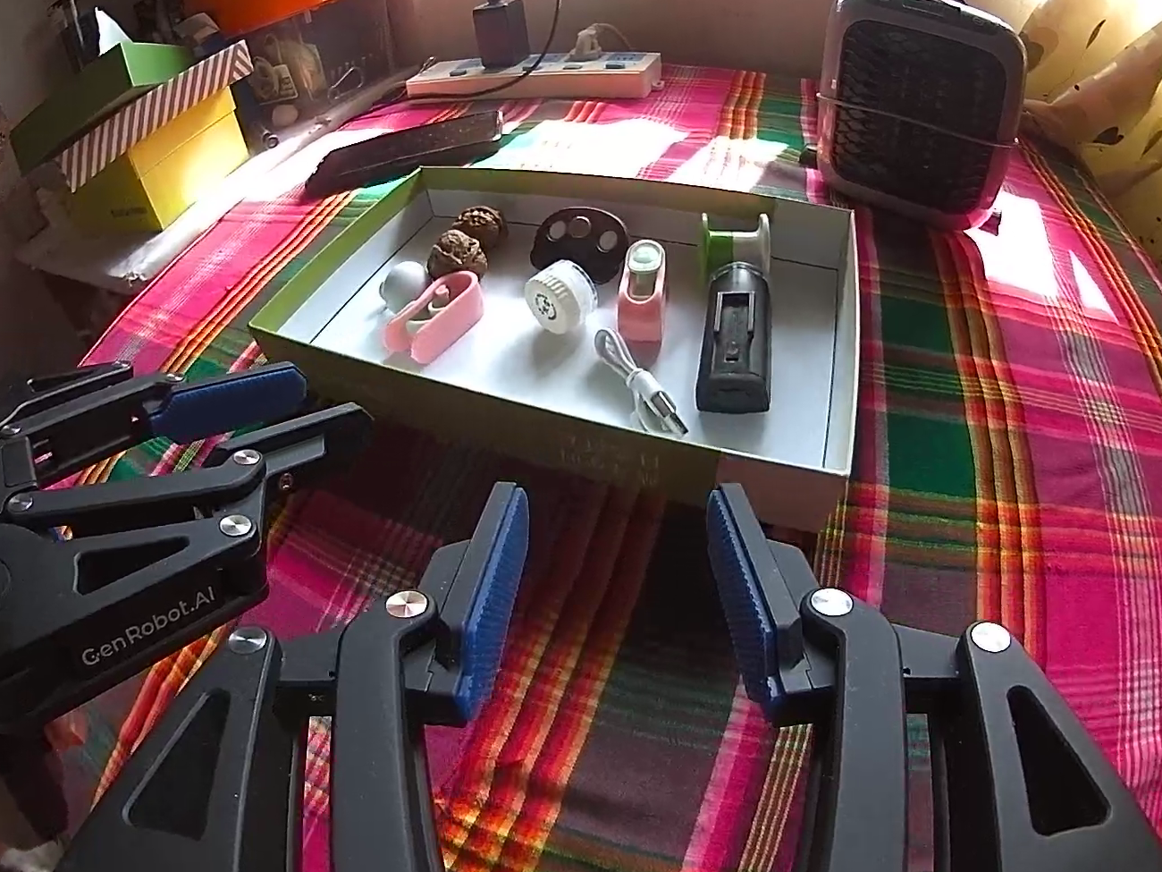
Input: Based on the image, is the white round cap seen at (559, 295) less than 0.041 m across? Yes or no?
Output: yes
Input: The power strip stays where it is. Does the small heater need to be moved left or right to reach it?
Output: left
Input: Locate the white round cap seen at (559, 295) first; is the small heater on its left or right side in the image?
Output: right
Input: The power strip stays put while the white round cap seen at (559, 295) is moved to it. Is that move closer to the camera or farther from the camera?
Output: farther
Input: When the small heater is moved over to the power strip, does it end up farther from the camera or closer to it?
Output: farther
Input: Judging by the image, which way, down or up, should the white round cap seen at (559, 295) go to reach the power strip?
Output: up
